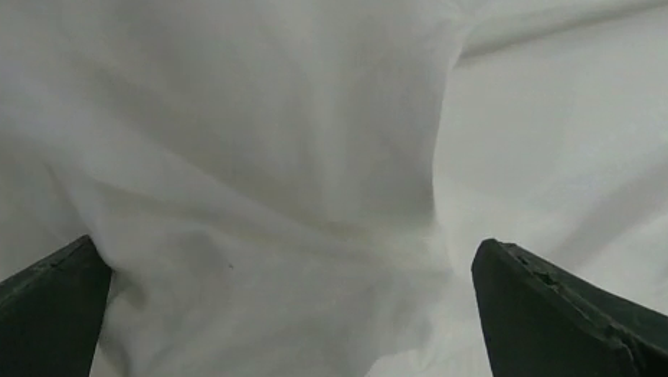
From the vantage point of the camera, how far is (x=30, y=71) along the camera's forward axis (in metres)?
0.143

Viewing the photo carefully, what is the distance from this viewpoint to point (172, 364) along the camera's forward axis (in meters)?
0.181

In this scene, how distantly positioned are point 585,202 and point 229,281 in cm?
12.6

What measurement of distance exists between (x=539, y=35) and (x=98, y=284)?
142 mm

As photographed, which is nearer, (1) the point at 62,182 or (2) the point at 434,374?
(1) the point at 62,182

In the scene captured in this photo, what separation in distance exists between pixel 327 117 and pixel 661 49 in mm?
116

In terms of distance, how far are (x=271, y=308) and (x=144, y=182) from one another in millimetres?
55

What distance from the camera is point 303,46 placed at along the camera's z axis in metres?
0.163

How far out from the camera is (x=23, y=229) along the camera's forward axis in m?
0.155

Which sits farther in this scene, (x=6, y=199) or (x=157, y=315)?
(x=157, y=315)

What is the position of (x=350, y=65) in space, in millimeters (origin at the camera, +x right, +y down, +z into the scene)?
(4, -34, 170)

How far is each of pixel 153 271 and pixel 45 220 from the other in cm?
3.1

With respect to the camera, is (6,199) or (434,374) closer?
(6,199)

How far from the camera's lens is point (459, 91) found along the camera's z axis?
7.31 inches

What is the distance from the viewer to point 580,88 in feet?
0.653

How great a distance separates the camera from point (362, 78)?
0.173 m

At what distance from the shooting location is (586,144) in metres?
0.209

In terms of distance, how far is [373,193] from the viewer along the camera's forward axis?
0.612ft

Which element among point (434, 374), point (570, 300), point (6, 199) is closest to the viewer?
point (570, 300)

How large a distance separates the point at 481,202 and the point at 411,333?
0.164ft

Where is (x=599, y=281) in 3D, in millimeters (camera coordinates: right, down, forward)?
(99, 35, 235)

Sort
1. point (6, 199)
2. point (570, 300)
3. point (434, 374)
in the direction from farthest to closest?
point (434, 374) > point (6, 199) > point (570, 300)

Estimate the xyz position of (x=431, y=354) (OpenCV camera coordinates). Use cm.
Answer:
(3.4, 5.9, 22.2)
